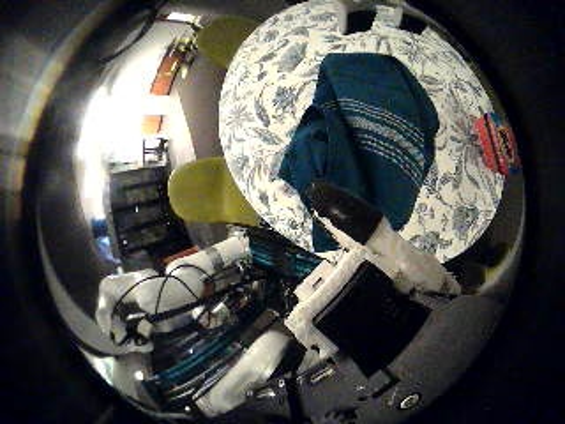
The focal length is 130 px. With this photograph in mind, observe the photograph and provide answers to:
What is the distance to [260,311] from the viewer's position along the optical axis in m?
0.59

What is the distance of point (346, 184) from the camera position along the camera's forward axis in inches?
6.25

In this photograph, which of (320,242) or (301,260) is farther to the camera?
(301,260)

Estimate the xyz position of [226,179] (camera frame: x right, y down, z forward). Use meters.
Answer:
(-0.407, -0.228, 0.953)

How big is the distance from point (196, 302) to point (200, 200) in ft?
2.53

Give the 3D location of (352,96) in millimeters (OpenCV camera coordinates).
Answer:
(103, -165, 141)

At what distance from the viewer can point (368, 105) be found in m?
0.13

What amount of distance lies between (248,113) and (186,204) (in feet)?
2.47

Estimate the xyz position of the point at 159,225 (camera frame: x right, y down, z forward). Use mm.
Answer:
(-2967, 380, 2547)

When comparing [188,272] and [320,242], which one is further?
[188,272]

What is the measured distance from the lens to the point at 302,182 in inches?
8.80

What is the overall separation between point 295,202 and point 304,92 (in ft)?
0.85

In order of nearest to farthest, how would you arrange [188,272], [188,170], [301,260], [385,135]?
[385,135] → [188,272] → [301,260] → [188,170]

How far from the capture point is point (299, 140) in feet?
0.70

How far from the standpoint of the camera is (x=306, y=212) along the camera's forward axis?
0.986ft

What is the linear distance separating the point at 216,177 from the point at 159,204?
3.11 meters

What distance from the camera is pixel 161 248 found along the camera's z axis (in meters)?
2.42

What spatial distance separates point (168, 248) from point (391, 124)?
12.814 ft

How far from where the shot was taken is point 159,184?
2.64 metres

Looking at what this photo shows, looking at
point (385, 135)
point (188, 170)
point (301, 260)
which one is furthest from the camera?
point (188, 170)

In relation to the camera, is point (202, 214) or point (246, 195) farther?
point (202, 214)

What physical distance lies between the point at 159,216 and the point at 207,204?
9.824 ft

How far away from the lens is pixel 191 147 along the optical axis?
1901 mm
